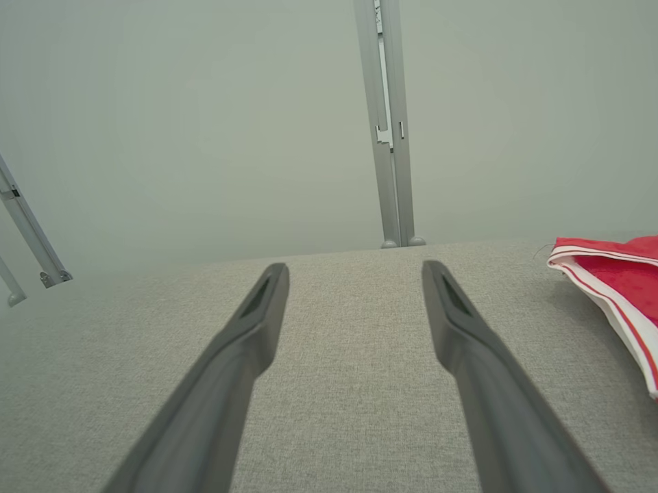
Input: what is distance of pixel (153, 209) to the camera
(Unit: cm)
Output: Approximately 87.8 cm.
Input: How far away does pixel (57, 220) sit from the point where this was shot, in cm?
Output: 95.2 cm.
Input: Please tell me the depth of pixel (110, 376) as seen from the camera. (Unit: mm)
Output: The camera is 332 mm from pixel (110, 376).
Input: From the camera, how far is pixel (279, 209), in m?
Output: Depth: 0.811 m.
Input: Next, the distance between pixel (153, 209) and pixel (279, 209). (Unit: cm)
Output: Roughly 33.8 cm in a straight line.
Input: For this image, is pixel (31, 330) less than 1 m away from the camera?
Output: yes
